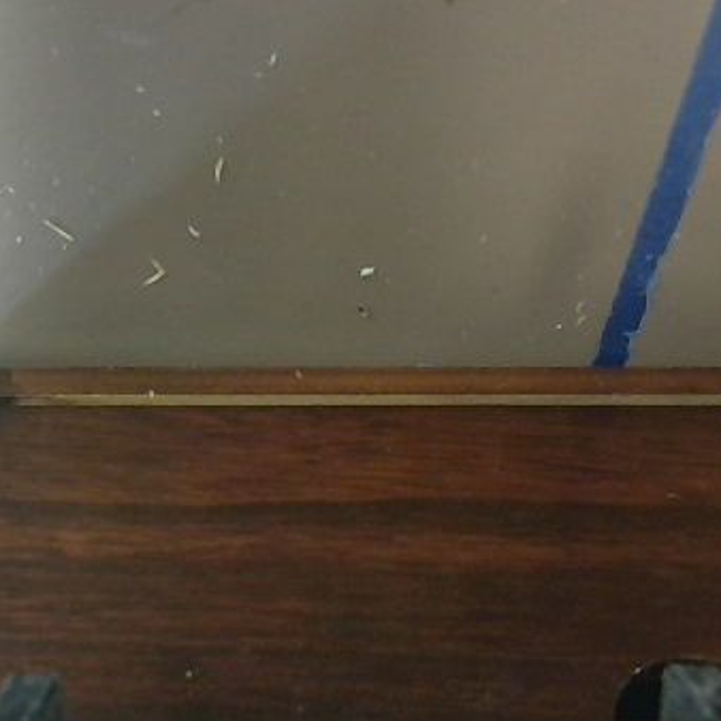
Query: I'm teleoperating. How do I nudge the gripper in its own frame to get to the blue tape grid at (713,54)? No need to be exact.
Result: Move the gripper 81 millimetres right, 108 millimetres up and 87 millimetres forward.
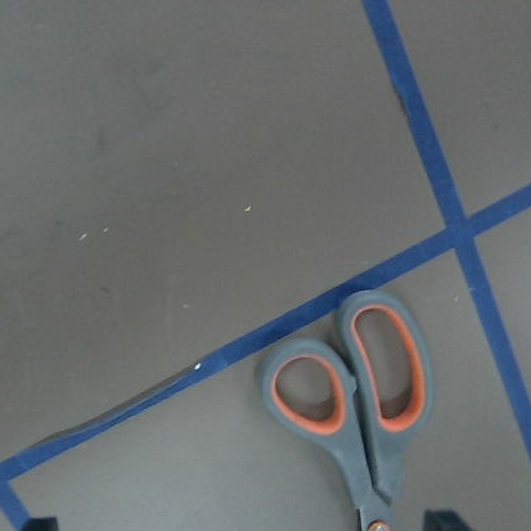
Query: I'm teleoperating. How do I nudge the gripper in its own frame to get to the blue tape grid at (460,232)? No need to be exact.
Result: Move the gripper 108 millimetres right, 82 millimetres up and 119 millimetres forward.
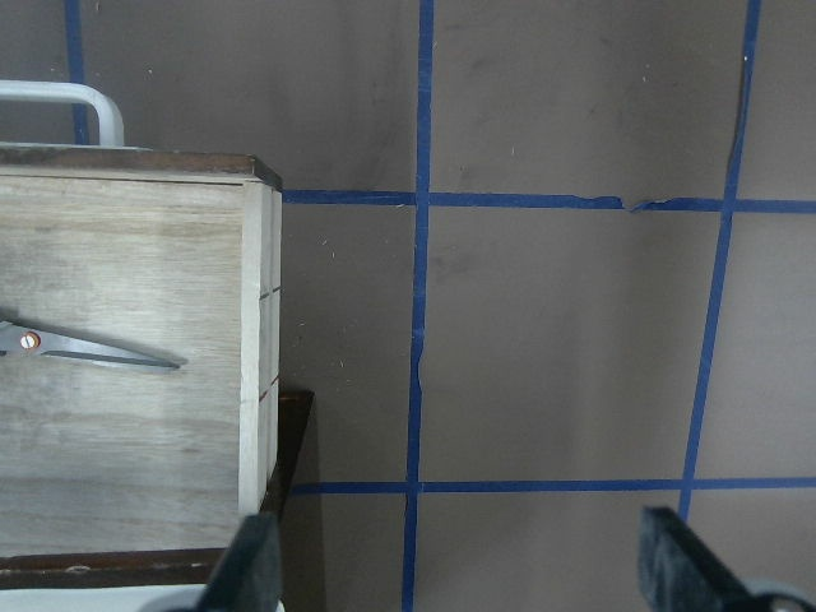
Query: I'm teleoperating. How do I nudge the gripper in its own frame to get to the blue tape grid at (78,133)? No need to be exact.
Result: Move the gripper 250 millimetres left, 155 millimetres up and 274 millimetres forward.
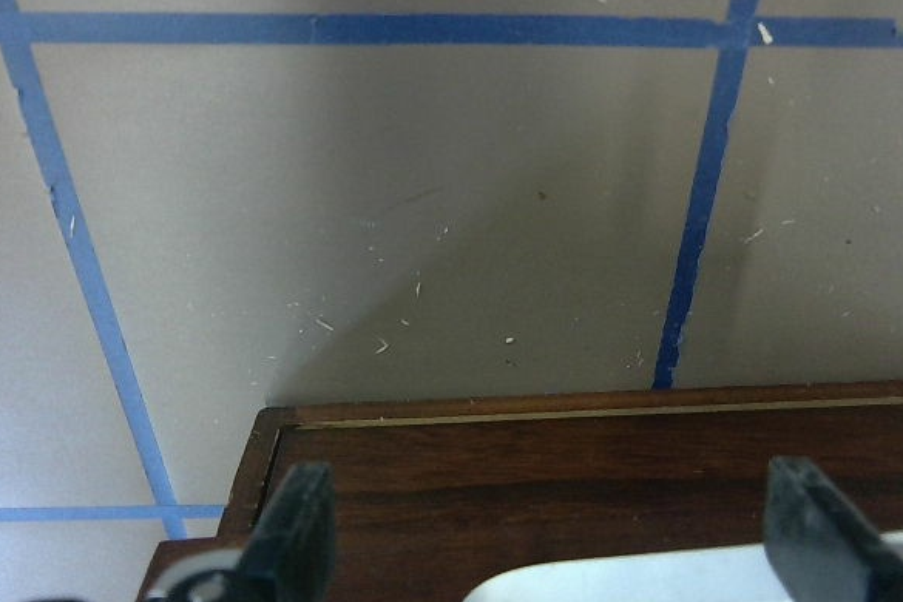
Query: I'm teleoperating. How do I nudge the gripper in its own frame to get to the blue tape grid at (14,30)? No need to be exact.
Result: Move the gripper 169 millimetres left, 106 millimetres up and 93 millimetres forward.
